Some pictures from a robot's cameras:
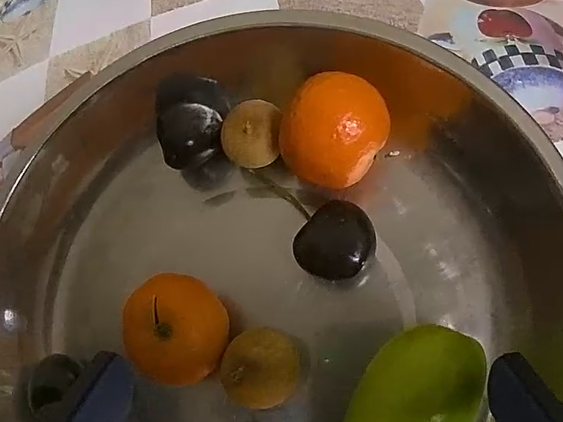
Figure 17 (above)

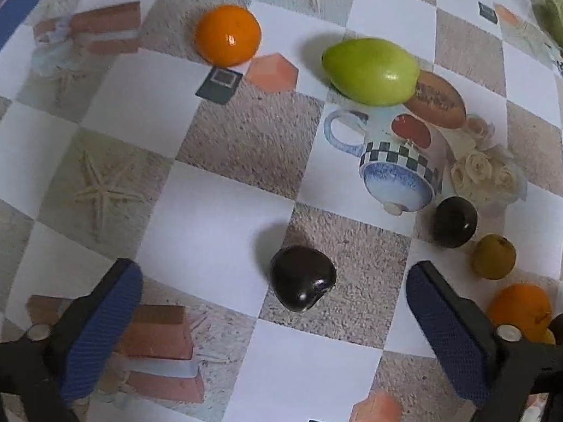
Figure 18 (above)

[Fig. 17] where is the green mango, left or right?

Right.

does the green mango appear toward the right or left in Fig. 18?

Right.

